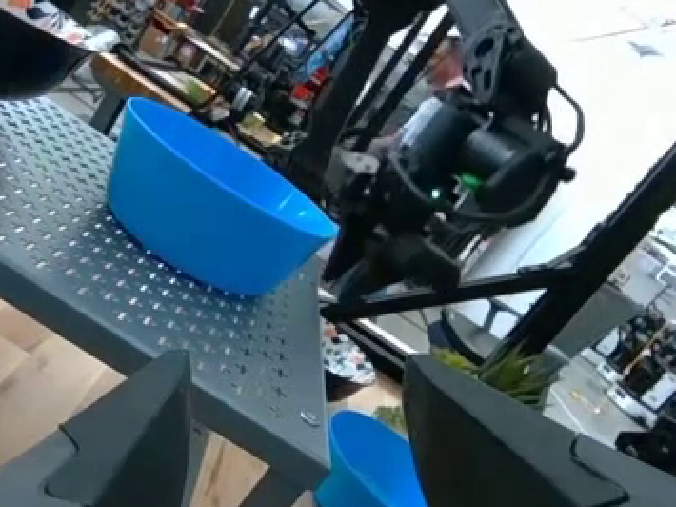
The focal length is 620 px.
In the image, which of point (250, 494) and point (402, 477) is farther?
point (402, 477)

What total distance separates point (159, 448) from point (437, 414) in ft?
0.14

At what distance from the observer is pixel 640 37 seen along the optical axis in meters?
4.08

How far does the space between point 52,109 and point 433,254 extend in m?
0.33

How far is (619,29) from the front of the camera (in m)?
4.09

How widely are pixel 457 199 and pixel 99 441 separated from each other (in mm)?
529

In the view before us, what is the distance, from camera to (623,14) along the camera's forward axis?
4056 millimetres

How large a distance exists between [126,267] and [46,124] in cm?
15.1

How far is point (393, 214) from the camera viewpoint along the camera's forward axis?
57.8 cm

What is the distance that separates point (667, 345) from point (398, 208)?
3.70 m

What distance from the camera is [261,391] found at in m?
0.23

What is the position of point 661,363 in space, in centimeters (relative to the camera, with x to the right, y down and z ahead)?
(181.2, 62.6, 372.5)

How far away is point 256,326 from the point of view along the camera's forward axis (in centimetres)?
28.6

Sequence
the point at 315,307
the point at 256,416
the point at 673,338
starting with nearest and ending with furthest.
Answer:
the point at 256,416 < the point at 315,307 < the point at 673,338

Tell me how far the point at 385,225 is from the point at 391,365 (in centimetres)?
31.8

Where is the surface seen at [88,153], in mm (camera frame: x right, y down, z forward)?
(-148, -60, 352)

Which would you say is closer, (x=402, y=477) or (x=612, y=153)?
(x=402, y=477)

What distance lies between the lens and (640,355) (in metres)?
3.80

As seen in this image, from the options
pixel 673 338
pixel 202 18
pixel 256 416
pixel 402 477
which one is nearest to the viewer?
pixel 256 416

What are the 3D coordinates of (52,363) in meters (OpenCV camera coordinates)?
(-0.191, 0.073, 0.389)

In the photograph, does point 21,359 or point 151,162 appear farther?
point 21,359

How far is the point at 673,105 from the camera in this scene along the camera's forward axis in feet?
12.72

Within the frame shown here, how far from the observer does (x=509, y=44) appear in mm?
545
